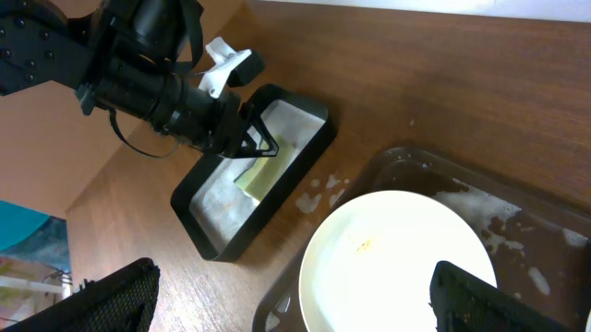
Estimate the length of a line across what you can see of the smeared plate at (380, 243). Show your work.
True size ≈ 18.1 cm
Edges: (303, 261), (489, 261)
Size in pixels = 489 − 303 = 186 px
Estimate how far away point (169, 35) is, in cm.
26.5
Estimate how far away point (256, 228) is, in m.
0.419
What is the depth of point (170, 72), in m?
0.294
